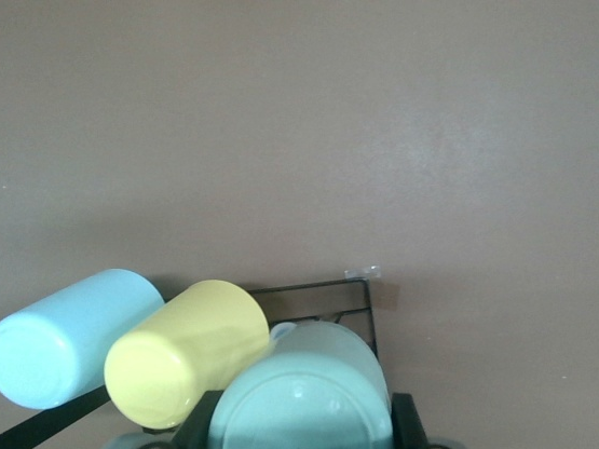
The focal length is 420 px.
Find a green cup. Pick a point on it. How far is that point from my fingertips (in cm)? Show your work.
Where the fingertips would meet: pixel (310, 412), depth ≈ 16.4 cm
Green cup: pixel (301, 432), depth ≈ 12.1 cm
Ahead = object depth - fingertip depth = 12.1 - 16.4 = -4.3 cm
Right of the fingertips ≈ 0.0 cm
Down from the fingertips ≈ -1.0 cm
Total distance = √(ahead² + right² + down²) = √((-4.3)² + 0.0² + (-1.0)²) = 4.4 cm
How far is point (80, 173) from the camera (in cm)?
38.6
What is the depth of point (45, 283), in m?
0.40
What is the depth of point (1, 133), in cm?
39.0
